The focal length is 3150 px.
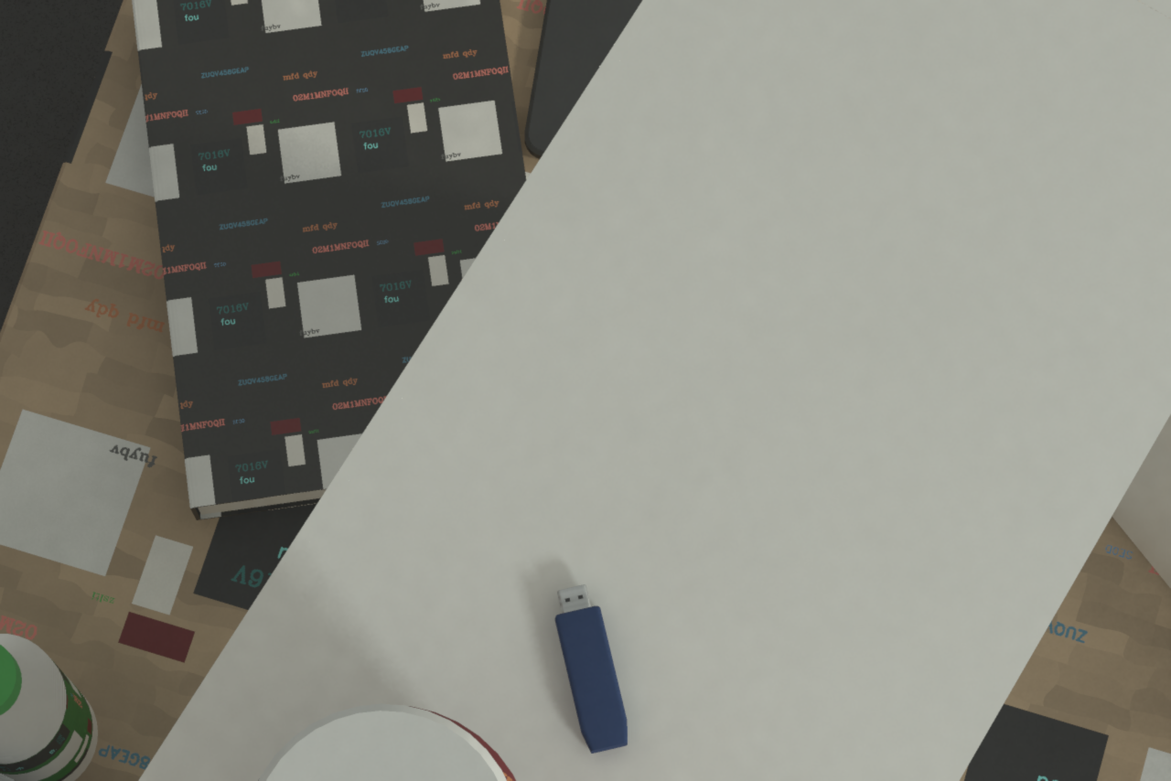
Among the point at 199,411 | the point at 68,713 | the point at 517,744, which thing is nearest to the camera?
the point at 517,744

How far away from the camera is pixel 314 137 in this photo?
1.398m

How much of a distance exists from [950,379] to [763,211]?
2.83 inches

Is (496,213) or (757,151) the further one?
(496,213)

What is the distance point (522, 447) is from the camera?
88.4 cm

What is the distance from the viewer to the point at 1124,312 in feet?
2.935

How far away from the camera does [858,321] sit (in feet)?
2.932

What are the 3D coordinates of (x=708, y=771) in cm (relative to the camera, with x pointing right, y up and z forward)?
(3.4, -10.4, 86.0)

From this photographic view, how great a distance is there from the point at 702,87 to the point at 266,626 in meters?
0.200

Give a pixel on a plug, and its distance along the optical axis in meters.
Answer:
(591, 671), 0.860 meters

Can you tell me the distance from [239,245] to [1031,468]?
580mm

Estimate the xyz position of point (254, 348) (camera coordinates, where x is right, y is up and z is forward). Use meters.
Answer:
(-0.144, 0.018, 1.373)

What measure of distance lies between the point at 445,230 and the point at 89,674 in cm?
24.8

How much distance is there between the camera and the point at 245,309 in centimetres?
137.7

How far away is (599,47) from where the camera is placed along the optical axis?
142.7 cm

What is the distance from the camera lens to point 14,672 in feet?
3.981

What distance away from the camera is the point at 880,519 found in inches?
34.59

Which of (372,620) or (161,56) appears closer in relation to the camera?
(372,620)
